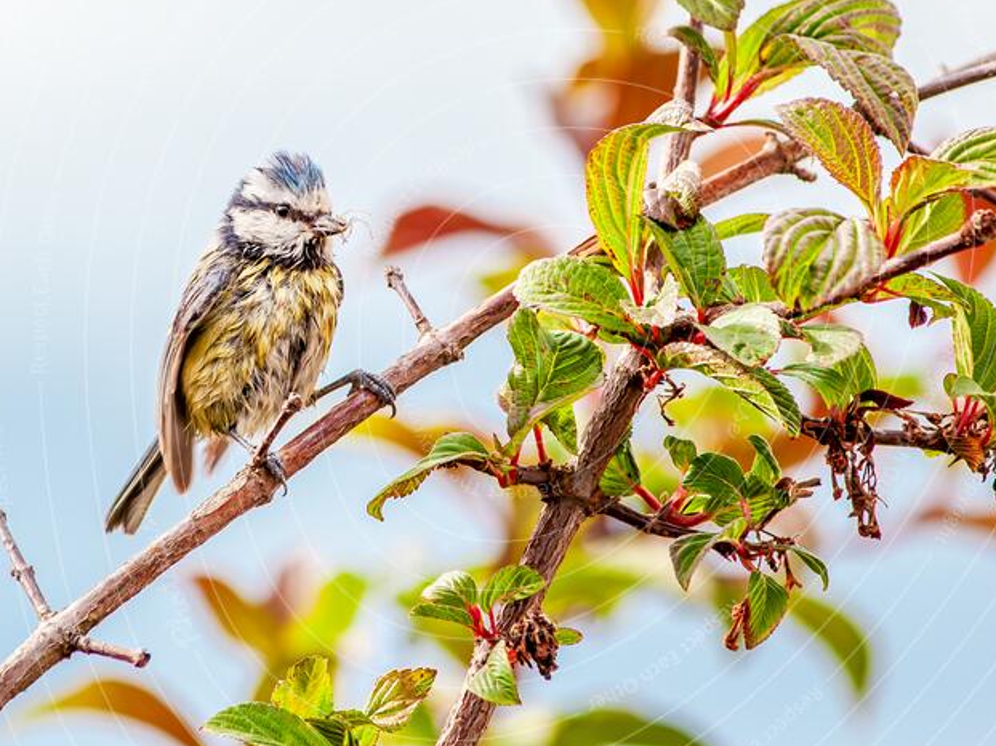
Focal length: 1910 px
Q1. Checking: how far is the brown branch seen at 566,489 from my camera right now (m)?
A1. Close to 0.534 m.

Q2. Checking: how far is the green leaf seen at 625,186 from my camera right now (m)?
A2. Close to 0.509 m.

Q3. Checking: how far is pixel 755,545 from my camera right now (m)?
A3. Close to 0.521 m.

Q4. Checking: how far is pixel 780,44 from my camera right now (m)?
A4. Close to 0.540 m.

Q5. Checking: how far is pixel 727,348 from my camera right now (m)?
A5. Close to 0.459 m.

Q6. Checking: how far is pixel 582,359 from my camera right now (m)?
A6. Close to 0.506 m.

